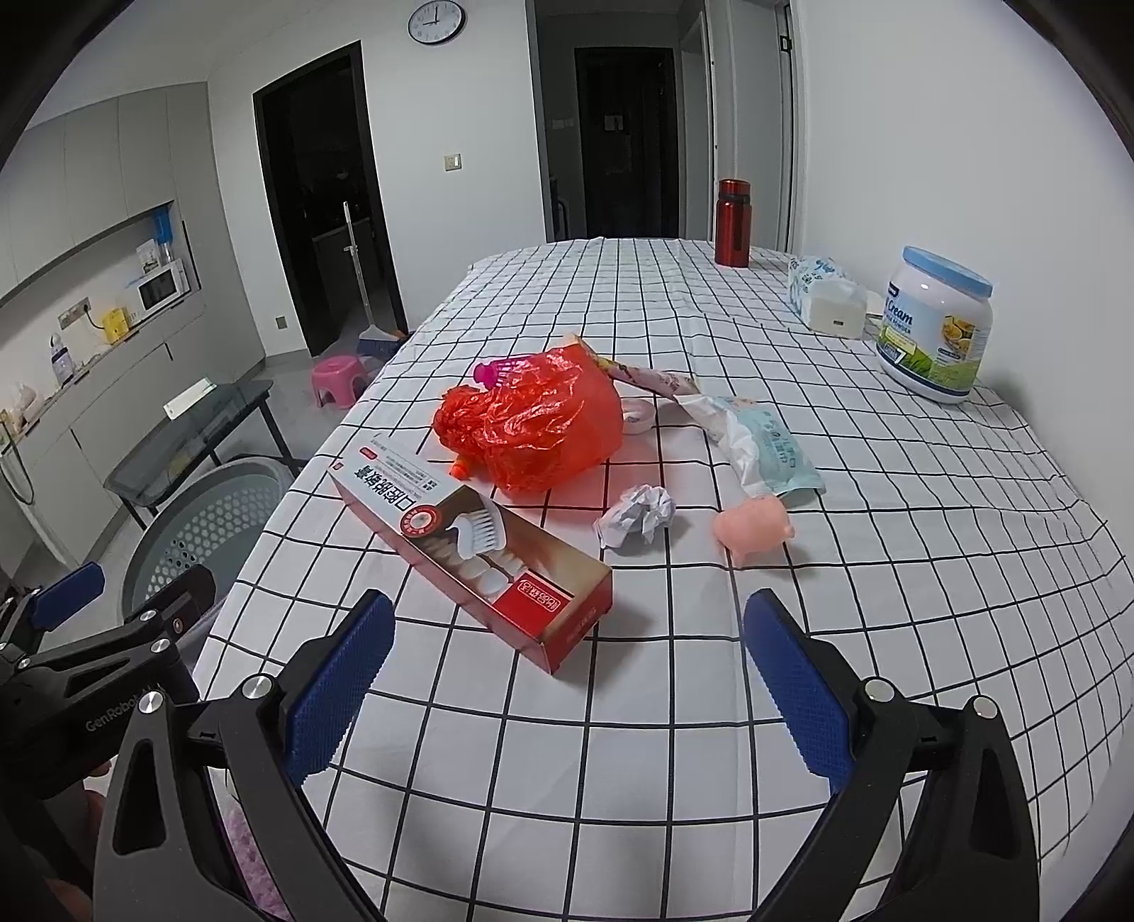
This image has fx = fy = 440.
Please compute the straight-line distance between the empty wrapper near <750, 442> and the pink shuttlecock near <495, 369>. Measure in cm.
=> My estimate is 18.3 centimeters.
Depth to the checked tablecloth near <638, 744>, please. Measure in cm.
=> It's roughly 16.9 centimeters from the lens.
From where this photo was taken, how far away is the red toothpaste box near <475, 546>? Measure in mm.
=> The depth is 220 millimeters.
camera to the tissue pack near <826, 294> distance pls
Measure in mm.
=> It's about 467 millimeters away.
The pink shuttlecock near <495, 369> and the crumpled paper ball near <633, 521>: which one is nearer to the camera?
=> the crumpled paper ball
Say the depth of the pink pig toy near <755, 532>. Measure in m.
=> Its depth is about 0.220 meters.
